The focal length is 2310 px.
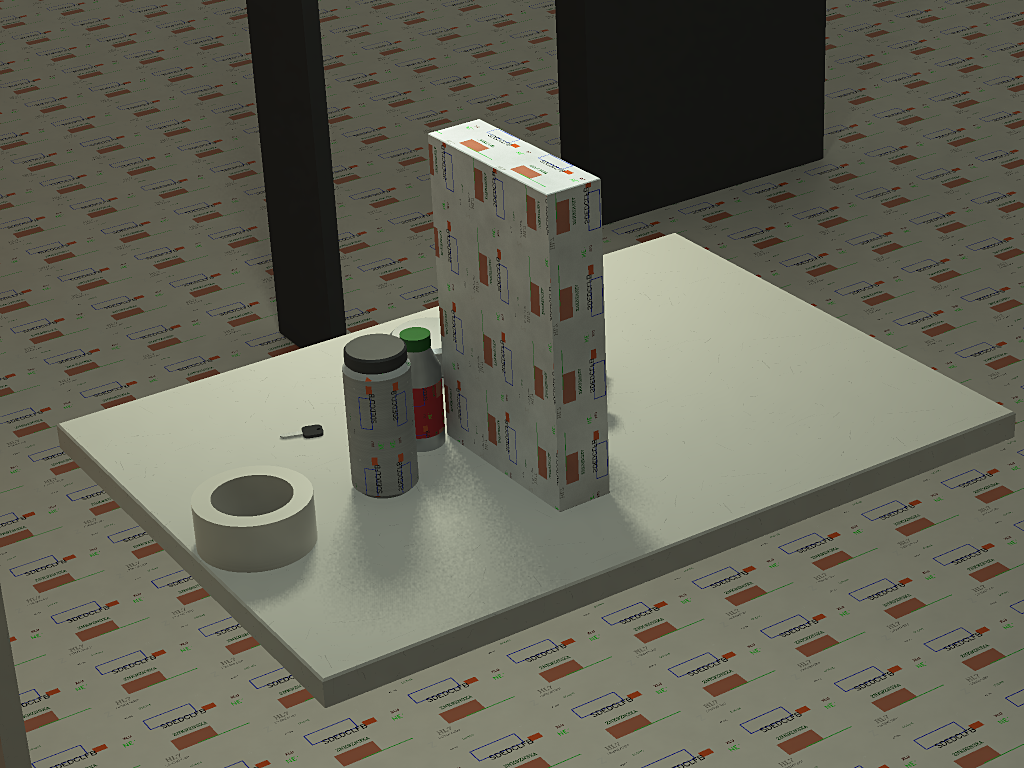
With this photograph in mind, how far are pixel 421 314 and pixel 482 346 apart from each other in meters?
0.374

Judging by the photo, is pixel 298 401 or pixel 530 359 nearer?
pixel 530 359

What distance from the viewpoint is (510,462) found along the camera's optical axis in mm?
2195

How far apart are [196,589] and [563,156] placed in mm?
1583

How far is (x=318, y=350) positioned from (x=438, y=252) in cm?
32.3

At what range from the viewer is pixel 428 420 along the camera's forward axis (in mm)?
2245

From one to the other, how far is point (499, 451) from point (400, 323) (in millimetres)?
357

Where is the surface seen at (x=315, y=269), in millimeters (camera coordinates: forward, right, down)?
(4261, -363, -211)

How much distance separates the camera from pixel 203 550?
208.9 cm

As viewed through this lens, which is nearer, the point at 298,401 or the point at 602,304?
the point at 602,304

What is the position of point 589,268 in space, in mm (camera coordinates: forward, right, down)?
(2056, 69, -103)

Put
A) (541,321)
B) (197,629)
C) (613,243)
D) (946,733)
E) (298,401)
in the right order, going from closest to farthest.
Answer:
(541,321)
(298,401)
(946,733)
(197,629)
(613,243)

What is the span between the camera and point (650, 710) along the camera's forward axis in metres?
3.327

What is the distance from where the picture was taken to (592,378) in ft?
6.908

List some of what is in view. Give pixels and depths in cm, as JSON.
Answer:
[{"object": "jar", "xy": [380, 415], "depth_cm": 213.4}, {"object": "box", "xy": [522, 310], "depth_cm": 209.1}]

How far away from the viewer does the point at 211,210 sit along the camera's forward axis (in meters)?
5.064

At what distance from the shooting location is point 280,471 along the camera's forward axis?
2139 mm

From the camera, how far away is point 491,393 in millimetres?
2186
